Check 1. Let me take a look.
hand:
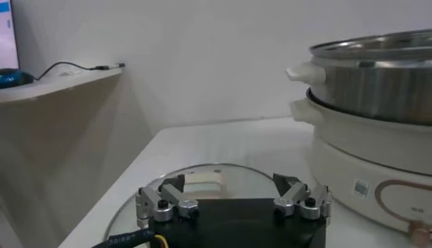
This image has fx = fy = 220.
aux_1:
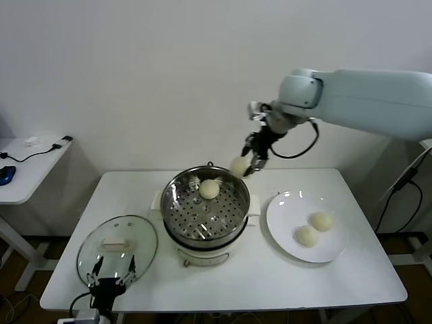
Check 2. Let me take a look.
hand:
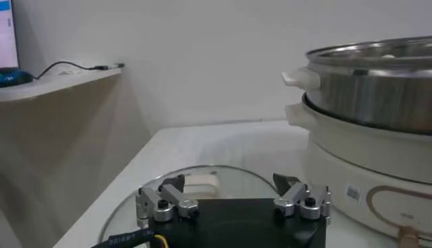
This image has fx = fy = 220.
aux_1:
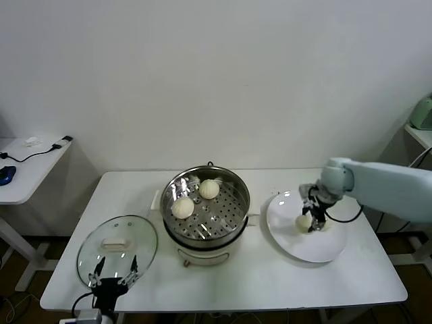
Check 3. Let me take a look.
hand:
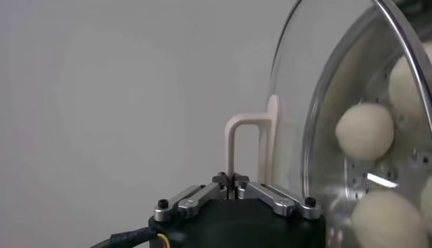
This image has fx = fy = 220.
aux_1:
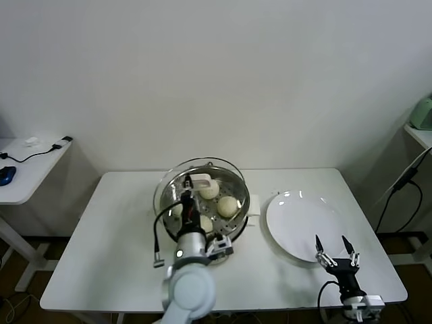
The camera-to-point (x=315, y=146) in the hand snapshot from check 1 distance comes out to 36.1 centimetres.
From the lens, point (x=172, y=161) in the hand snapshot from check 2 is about 52.0 centimetres away.
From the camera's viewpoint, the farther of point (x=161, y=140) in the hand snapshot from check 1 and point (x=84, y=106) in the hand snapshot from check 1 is point (x=84, y=106) in the hand snapshot from check 1.
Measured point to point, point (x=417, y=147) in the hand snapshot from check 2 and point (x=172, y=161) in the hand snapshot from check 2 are 43.4 centimetres apart.
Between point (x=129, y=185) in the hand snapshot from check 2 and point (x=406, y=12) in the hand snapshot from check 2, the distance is 78.1 centimetres.
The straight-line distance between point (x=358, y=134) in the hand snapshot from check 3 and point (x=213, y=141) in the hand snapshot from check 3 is 35.3 centimetres.
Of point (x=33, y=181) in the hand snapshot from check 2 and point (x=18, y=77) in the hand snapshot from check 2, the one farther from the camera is point (x=33, y=181) in the hand snapshot from check 2.
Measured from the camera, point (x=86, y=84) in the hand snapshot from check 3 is 54.6 centimetres away.
